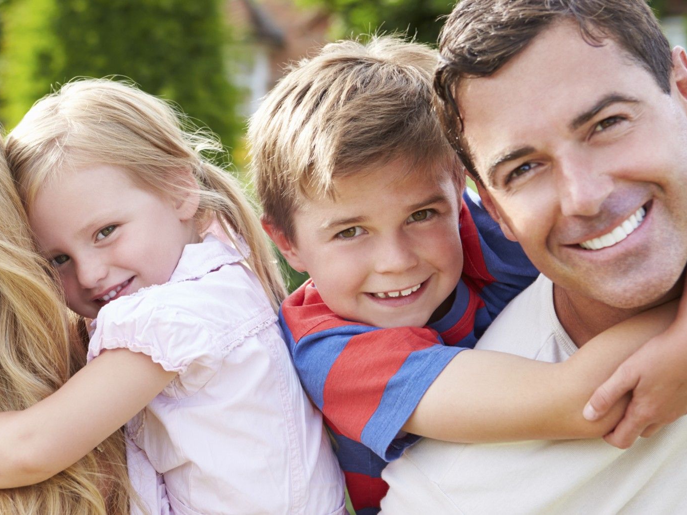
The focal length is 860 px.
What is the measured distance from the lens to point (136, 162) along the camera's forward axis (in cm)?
250

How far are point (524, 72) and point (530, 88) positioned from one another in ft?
0.13

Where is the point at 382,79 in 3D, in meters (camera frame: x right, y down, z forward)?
(0.11, -0.49, 2.36)

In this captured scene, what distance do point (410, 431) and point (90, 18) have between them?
23.4 ft

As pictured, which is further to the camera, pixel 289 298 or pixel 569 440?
pixel 289 298

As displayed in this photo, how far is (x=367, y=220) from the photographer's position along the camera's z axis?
7.45ft

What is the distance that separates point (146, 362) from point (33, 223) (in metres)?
0.64

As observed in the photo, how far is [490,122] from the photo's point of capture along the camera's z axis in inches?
75.7

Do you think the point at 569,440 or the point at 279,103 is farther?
the point at 279,103

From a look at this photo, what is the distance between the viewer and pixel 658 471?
1.97 meters

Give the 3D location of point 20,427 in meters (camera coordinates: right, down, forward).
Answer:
(-0.81, 0.43, 2.13)

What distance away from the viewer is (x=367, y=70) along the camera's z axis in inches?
94.4

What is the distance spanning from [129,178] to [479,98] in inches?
42.7

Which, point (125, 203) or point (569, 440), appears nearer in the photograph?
point (569, 440)

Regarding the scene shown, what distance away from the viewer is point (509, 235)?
2.11m

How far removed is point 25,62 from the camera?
8.20 meters

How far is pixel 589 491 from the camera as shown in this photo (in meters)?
2.01

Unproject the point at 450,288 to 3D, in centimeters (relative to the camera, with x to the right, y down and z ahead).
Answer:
(30, 9, 240)

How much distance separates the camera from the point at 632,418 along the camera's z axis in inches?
71.0

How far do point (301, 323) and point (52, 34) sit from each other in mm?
6744

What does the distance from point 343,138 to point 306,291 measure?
541 mm
